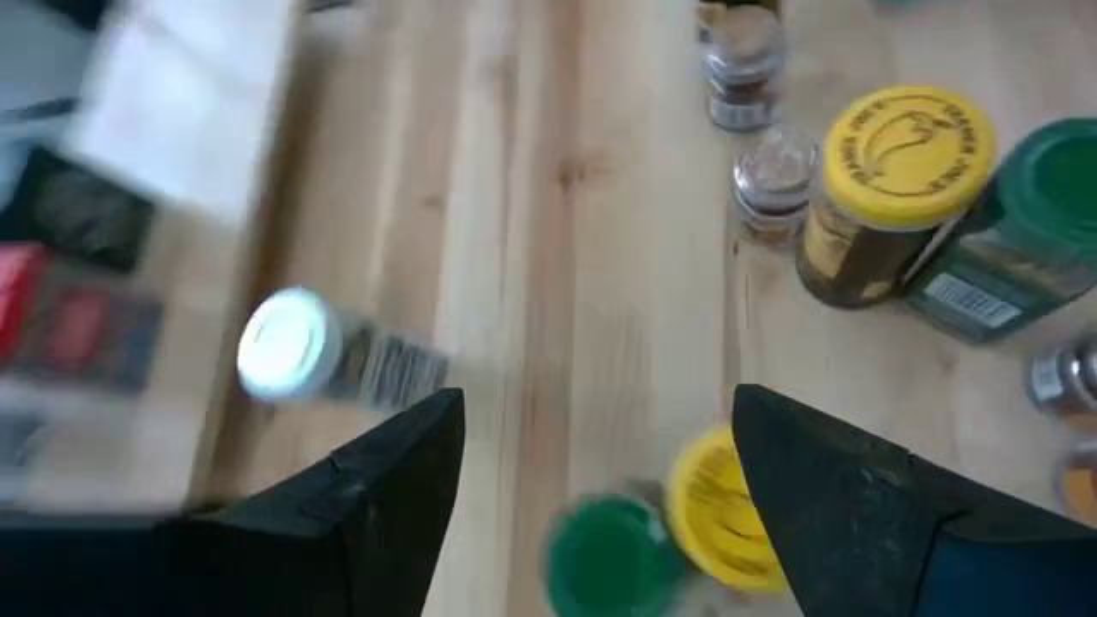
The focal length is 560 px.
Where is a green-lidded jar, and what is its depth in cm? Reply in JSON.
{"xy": [614, 563], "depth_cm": 17.5}
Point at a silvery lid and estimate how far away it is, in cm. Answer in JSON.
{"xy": [775, 165], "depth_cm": 25.7}
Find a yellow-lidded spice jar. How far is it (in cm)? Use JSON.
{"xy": [909, 148], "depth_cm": 18.2}
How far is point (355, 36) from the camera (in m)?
0.45
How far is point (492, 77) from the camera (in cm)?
39.4
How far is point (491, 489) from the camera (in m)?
0.31
